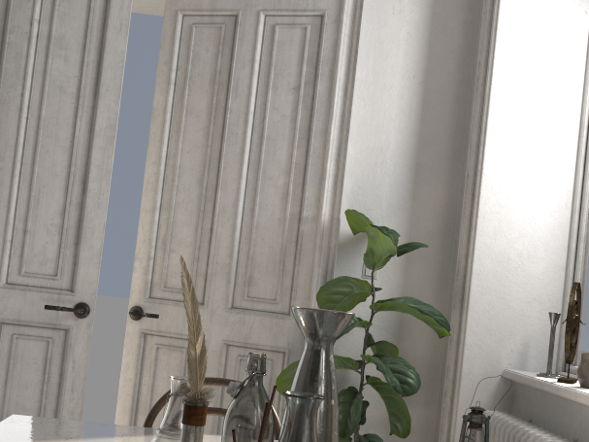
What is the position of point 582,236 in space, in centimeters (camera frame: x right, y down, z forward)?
(137, 7, 407)

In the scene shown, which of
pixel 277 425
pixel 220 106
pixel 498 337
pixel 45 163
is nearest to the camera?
pixel 277 425

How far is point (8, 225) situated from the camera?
4.32m

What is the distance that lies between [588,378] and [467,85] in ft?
5.90

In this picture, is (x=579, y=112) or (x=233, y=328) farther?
(x=233, y=328)

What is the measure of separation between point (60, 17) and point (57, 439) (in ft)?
9.63

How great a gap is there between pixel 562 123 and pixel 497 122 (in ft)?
1.05

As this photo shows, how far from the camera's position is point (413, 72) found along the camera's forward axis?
453 cm

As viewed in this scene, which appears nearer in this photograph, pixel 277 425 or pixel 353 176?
pixel 277 425

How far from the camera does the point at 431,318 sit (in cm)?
393

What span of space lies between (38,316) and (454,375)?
81.9 inches

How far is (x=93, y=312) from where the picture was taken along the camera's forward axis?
14.2ft

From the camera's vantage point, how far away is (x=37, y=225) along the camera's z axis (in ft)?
14.3

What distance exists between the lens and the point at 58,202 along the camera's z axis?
4370 mm

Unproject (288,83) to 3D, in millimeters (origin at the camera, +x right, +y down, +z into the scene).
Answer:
(-31, -729, 4598)

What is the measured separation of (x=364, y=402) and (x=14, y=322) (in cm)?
178

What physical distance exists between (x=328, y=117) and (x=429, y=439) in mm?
1743

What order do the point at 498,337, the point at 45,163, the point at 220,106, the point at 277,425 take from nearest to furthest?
the point at 277,425 < the point at 498,337 < the point at 45,163 < the point at 220,106

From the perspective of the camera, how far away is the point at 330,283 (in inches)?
166

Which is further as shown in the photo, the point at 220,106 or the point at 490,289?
the point at 220,106

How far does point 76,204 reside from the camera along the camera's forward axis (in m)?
4.37

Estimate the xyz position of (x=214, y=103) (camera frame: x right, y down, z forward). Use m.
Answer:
(-0.43, -0.64, 4.71)

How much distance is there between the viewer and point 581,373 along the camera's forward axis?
11.1 feet
